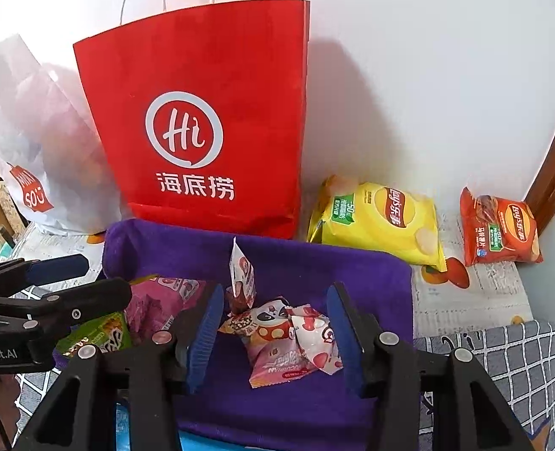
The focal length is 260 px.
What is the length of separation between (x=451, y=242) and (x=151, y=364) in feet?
1.338

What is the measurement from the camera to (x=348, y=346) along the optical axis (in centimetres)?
8.3

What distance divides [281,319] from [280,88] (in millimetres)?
186

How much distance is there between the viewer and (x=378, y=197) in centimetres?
32.2

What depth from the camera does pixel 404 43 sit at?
0.227 metres

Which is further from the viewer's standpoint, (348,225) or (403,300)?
(348,225)

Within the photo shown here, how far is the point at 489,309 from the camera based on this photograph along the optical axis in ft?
0.815

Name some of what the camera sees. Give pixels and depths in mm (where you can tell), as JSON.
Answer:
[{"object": "green snack packet", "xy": [101, 334], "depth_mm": 151}, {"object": "orange chip bag", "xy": [500, 230], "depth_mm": 292}, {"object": "yellow chip bag", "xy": [381, 221], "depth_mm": 303}, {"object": "purple cloth-lined bin", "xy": [313, 268], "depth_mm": 285}, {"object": "red paper bag", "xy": [203, 132], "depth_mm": 224}, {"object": "white plastic bag", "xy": [29, 136]}]

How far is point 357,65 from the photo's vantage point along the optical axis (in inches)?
10.19

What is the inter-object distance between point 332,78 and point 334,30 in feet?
0.202

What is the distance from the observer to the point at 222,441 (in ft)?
0.466

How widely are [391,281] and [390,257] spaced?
0.029 metres

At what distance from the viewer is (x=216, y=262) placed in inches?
11.56

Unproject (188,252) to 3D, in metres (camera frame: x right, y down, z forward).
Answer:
(-0.106, 0.032, 0.297)

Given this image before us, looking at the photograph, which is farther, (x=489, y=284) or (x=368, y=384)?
(x=489, y=284)

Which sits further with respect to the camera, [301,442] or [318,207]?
[318,207]

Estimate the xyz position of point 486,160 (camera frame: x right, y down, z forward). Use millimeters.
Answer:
(333, -101, 308)

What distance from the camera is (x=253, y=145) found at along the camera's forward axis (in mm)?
225
